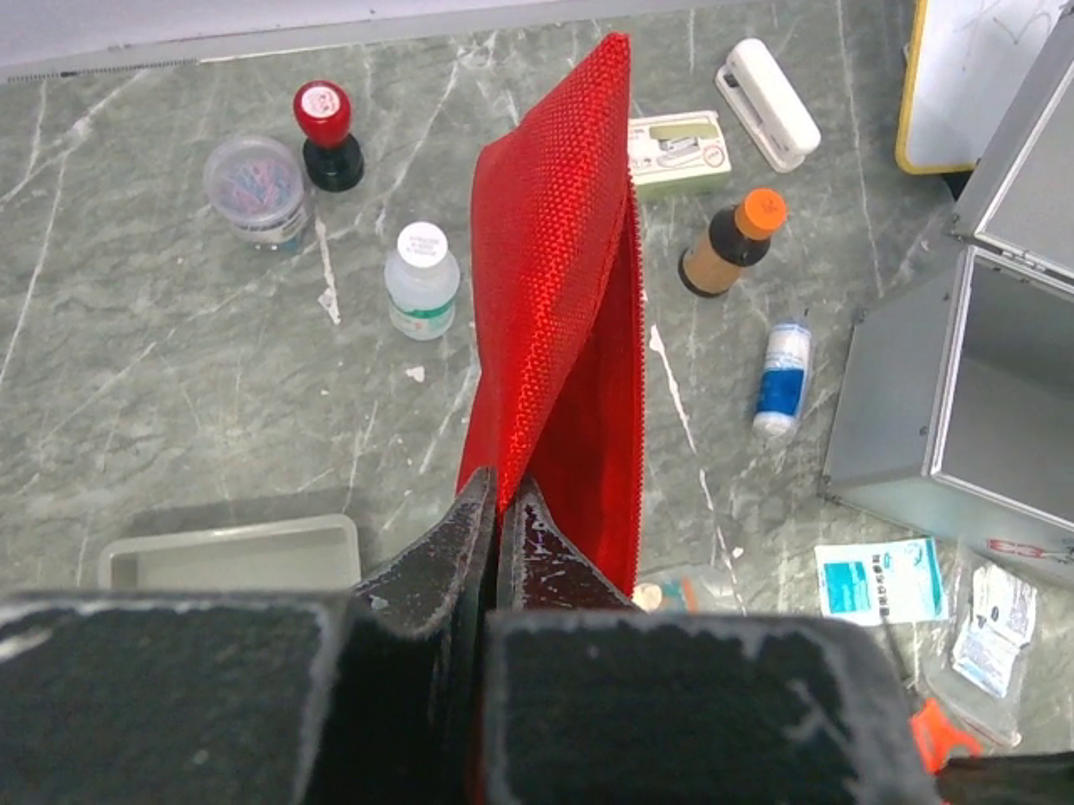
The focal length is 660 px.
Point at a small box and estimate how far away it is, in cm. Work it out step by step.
Location: (677, 151)
Edges: (674, 114), (683, 192)
Size in pixels = √((683 − 674)² + (192 − 114)²) = 79 px
Physical size ≈ 5.9 cm
Distance from the camera = focal length × physical size ÷ size in pixels = 660 × 5.9 ÷ 79 = 49.3 cm
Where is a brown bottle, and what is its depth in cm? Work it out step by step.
Location: (735, 238)
Edges: (711, 219), (754, 262)
Size in pixels = √((754 − 711)² + (262 − 219)²) = 61 px
Physical size ≈ 4.1 cm
Distance from the camera = focal length × physical size ÷ size in pixels = 660 × 4.1 ÷ 61 = 44.4 cm
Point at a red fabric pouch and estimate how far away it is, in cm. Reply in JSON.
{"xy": [531, 319], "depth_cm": 11.7}
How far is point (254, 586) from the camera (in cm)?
41.3
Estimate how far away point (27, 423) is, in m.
0.41
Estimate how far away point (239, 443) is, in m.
0.43
